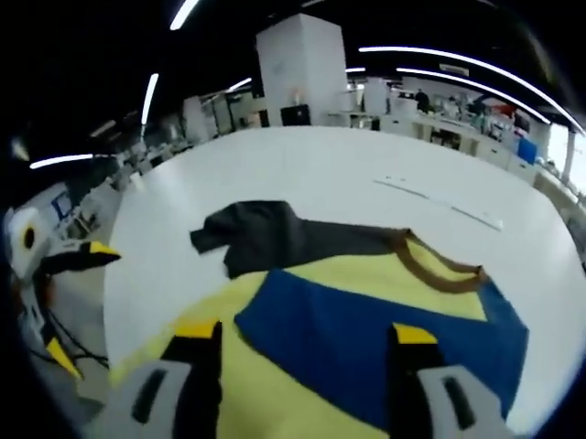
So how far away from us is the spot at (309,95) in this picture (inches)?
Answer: about 80.1 inches
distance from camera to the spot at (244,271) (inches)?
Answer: about 8.4 inches
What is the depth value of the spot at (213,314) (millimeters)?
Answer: about 176 millimeters
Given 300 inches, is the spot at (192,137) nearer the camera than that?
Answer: yes
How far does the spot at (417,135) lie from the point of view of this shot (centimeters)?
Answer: about 180.8 centimeters
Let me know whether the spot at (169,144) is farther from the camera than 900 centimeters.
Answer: no
